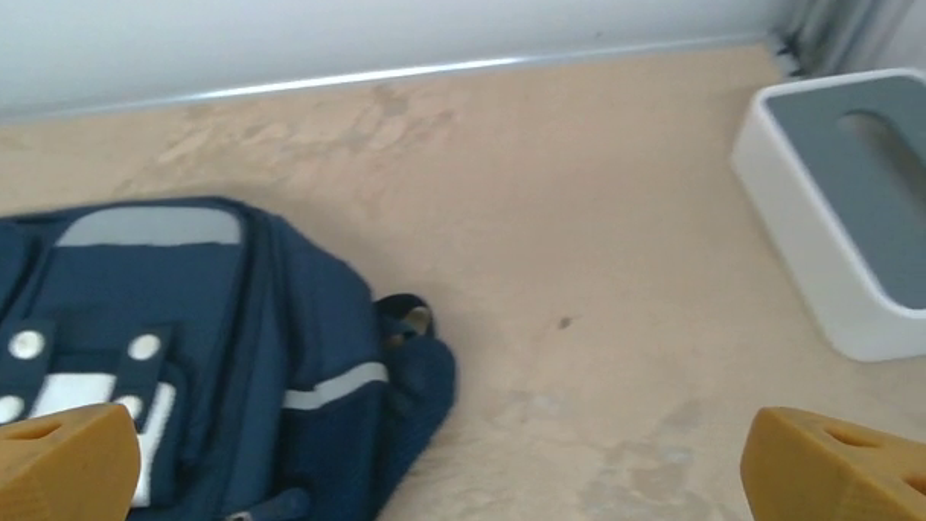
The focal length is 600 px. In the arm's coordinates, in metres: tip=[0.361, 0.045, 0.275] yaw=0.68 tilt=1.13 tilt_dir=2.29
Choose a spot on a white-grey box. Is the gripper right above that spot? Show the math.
White-grey box: at (850, 215)
Going straight down, the gripper lands: below the picture
Offset right in the picture ≈ 0.221 m
Offset up in the picture ≈ 0.185 m
Picture right, in the arm's axes = (cos(yaw), sin(yaw)) = (cos(0.68), sin(0.68)) = (0.778, 0.629)
Picture up, in the arm's axes = (-sin(yaw), cos(yaw)) = (-0.629, 0.778)
Move = offset right · picture right + offset up · picture up = 0.221 · (0.778, 0.629) + 0.185 · (-0.629, 0.778) = (0.056, 0.283) m
Goal = tip + move = (0.361, 0.045) + (0.056, 0.283) = (0.417, 0.328) m
Length of the move = √(0.056² + 0.283²) = 0.288 m
Lined up (within 0.02 m)? 0.288 ≥ 0.02, so no
